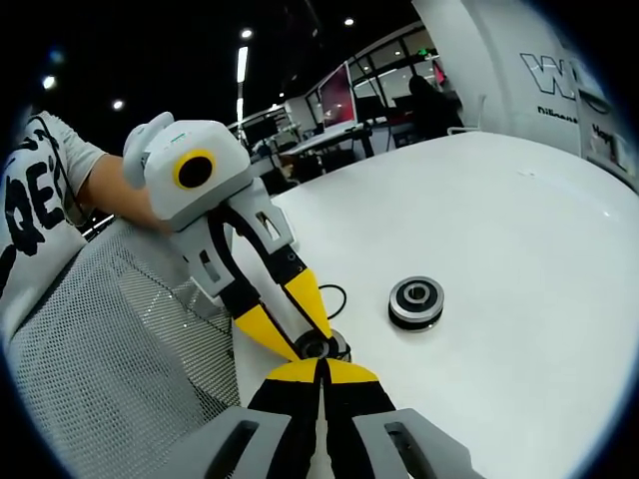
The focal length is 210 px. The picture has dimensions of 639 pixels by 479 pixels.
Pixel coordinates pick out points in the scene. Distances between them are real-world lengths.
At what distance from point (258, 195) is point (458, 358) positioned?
18.4 centimetres

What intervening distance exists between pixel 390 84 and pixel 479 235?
390.4 cm

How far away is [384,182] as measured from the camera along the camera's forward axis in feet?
1.274

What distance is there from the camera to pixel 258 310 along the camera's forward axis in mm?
122

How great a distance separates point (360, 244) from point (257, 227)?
5.43 inches

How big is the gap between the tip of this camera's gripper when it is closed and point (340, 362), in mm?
29

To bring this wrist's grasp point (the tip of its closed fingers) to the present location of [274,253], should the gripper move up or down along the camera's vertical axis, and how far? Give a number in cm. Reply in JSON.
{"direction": "up", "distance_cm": 6.1}

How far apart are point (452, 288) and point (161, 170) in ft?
0.733

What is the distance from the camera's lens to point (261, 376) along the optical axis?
0.143m

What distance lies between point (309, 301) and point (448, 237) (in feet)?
0.560

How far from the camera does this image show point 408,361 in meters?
0.119

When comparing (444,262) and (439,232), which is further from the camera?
(439,232)

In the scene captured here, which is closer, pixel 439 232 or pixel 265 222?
pixel 265 222

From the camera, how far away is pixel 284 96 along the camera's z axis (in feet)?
11.751

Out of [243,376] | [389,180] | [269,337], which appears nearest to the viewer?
[269,337]

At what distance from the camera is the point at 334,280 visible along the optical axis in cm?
20.9

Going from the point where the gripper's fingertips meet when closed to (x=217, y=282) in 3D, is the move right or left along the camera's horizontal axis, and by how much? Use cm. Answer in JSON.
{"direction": "left", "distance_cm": 7.3}

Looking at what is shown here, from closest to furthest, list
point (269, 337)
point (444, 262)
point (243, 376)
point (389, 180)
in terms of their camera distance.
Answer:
point (269, 337) < point (243, 376) < point (444, 262) < point (389, 180)

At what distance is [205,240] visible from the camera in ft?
0.437

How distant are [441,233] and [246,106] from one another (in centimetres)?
478.0

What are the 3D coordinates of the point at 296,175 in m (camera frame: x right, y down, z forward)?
(-0.388, -1.159, 2.976)

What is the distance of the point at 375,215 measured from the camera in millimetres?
291

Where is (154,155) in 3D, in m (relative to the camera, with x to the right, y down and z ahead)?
(-0.097, -0.057, 0.084)

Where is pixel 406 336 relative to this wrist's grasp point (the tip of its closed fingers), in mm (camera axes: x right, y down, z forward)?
(57, -2, 9)

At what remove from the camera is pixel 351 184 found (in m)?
0.439

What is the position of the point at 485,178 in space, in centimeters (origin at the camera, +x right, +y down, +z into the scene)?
(30.3, -13.9, 28.6)
